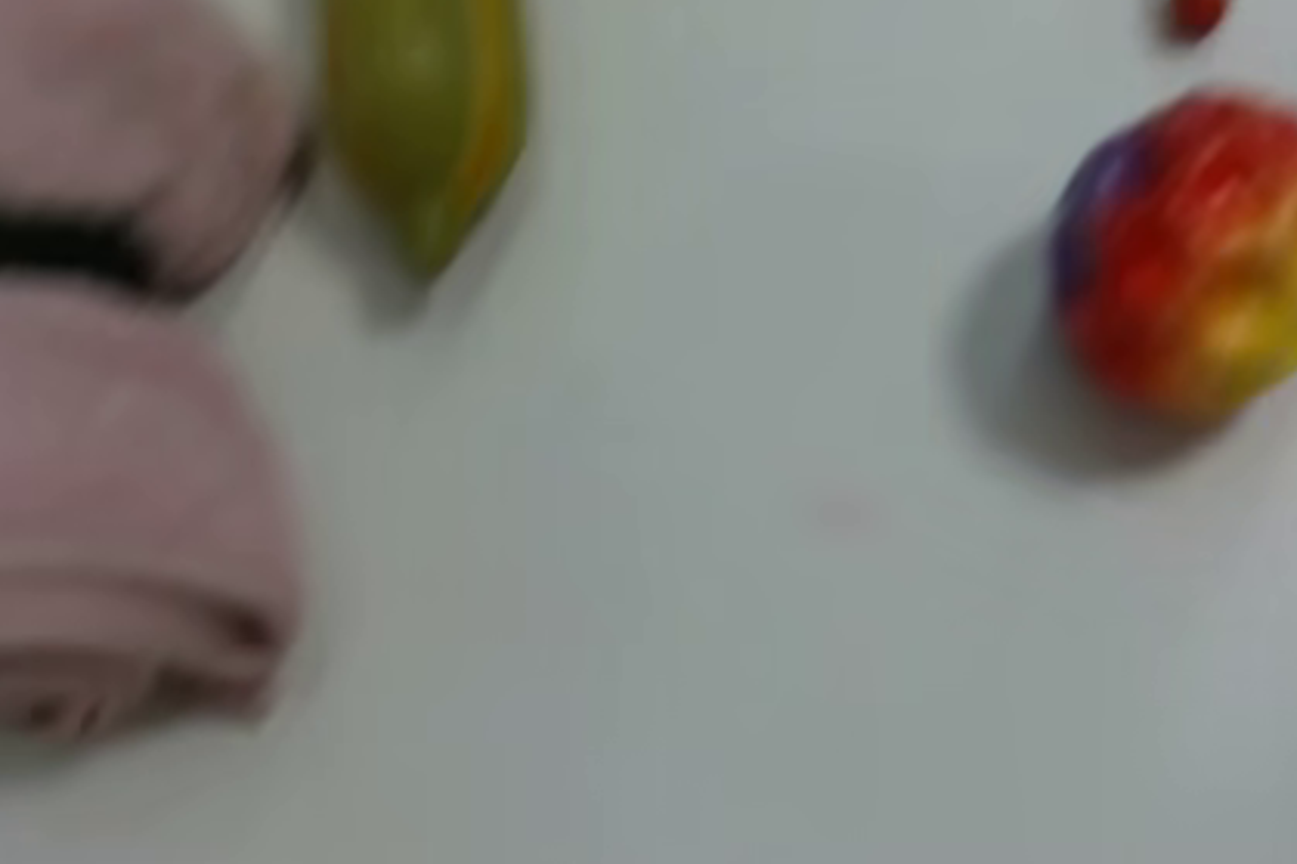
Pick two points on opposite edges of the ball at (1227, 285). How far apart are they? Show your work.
Actual size: about 6.3 cm
Endpoints: (1127, 131), (1286, 375)
Size in the image = sqrt((1286 - 1127)^2 + (375 - 131)^2) = 291 px
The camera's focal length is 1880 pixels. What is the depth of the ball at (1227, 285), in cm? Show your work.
Distance from the camera = focal length * actual size / size in the image = 1880 * 6.3 / 291 = 40.7 cm
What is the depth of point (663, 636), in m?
0.433
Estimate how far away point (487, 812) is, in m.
0.421
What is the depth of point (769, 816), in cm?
42.1
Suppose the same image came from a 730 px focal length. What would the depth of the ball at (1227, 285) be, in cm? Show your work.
Distance from the camera = focal length * actual size / size in the image = 730 * 6.3 / 291 = 15.8 cm
